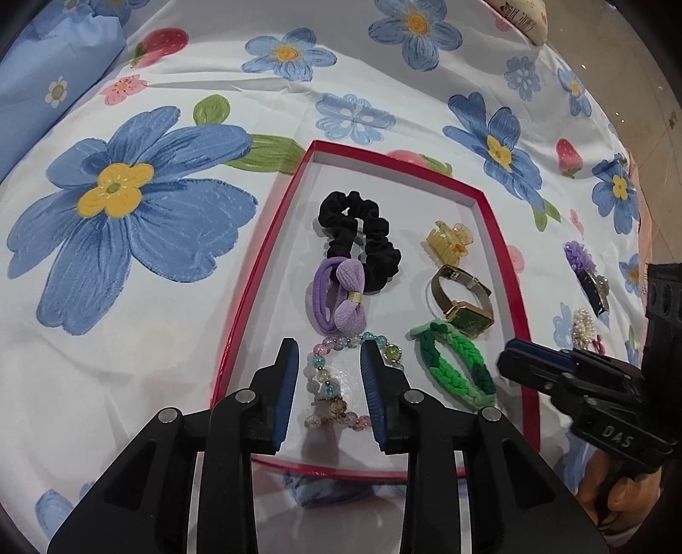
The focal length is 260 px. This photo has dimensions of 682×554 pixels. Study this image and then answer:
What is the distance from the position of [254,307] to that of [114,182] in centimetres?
19.2

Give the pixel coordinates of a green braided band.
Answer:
[456, 367]

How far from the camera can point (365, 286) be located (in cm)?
18.6

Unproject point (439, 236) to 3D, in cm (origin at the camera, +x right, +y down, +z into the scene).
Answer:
(9.8, -3.9, 21.5)

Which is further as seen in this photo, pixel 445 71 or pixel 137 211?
pixel 445 71

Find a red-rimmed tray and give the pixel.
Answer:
(264, 273)

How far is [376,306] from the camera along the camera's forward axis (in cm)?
18.7

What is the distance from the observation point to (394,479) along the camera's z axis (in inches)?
4.06

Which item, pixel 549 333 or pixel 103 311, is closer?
pixel 103 311

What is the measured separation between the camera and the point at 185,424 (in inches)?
2.65

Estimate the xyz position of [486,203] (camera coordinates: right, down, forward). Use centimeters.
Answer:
(18.3, -9.0, 25.7)

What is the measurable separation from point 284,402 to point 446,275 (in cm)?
18.1

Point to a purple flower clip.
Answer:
(584, 264)

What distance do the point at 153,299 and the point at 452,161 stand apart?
384 millimetres

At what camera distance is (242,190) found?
207 mm

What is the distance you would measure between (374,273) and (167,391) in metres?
0.157

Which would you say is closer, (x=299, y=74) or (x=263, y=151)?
(x=263, y=151)

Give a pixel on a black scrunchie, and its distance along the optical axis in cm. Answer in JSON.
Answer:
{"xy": [368, 230], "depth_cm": 20.5}

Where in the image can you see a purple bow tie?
[341,298]

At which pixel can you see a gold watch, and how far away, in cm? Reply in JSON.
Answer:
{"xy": [465, 305], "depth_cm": 17.2}

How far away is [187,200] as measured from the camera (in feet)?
0.615

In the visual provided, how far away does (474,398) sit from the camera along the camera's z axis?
5.73 inches

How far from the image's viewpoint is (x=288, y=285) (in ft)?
0.587
